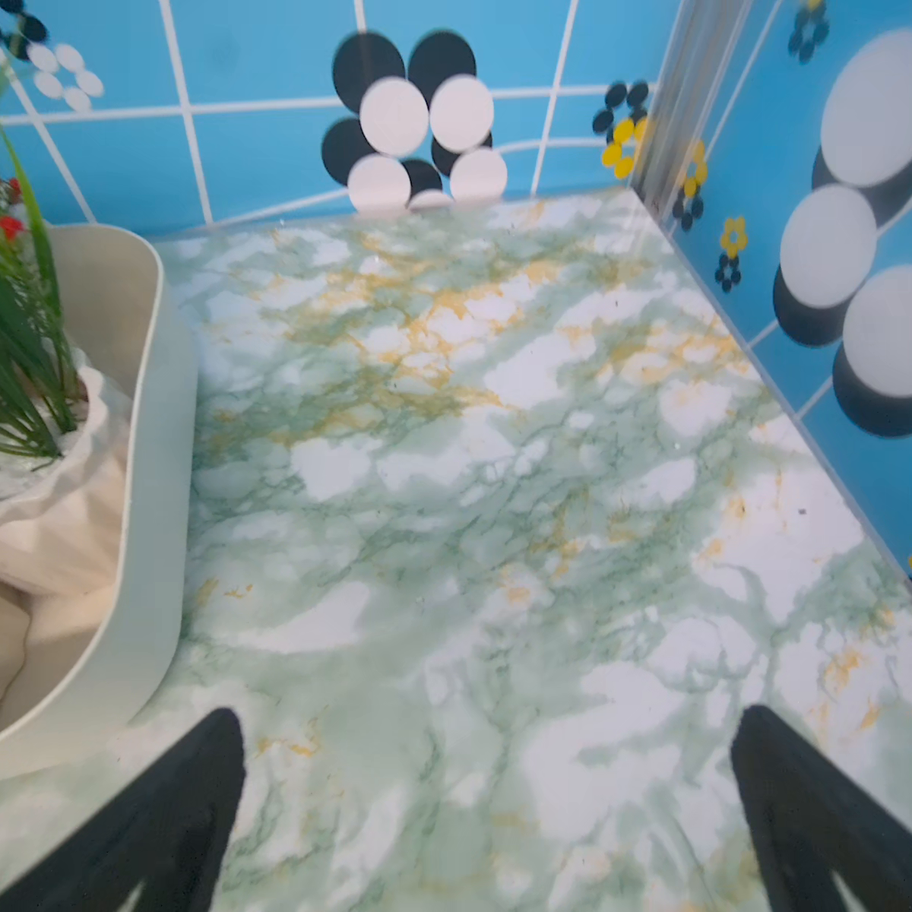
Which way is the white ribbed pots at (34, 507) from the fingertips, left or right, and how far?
left: 17.4 cm
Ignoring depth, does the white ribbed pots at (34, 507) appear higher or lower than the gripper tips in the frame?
higher
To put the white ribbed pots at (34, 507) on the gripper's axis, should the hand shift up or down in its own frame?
down
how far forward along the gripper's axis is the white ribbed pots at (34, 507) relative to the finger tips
around 10.4 cm
